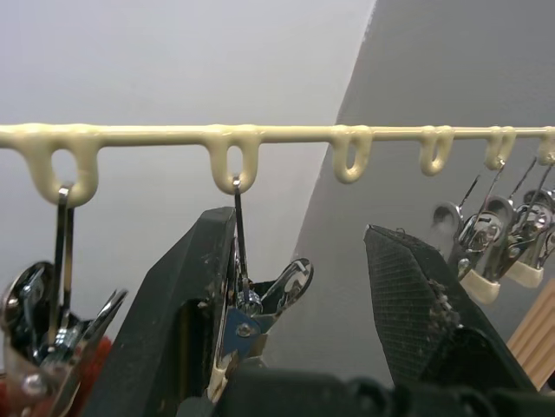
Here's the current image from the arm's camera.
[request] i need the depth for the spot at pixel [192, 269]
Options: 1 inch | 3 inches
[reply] 3 inches
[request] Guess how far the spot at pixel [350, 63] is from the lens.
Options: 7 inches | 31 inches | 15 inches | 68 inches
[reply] 31 inches
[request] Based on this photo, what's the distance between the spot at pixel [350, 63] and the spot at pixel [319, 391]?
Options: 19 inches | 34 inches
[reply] 34 inches
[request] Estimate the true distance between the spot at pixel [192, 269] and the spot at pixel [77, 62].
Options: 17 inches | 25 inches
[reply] 25 inches
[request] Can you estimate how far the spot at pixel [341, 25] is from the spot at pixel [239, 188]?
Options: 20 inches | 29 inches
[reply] 29 inches
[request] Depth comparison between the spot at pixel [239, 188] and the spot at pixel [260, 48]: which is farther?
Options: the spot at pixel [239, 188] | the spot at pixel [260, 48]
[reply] the spot at pixel [260, 48]
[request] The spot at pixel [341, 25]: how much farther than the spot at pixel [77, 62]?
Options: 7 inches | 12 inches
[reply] 7 inches
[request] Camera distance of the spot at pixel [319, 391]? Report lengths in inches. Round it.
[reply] 2 inches
